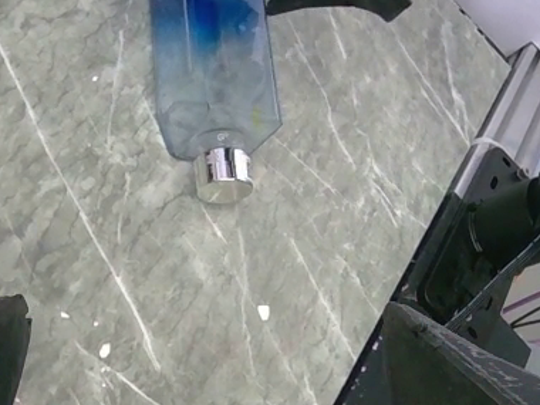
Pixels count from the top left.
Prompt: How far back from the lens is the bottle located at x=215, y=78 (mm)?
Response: 378 mm.

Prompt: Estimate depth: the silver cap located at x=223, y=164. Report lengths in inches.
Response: 14.2 in from the camera.

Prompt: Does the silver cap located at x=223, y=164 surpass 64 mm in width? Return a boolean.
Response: false

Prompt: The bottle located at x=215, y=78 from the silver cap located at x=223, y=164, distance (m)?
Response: ~0.057 m

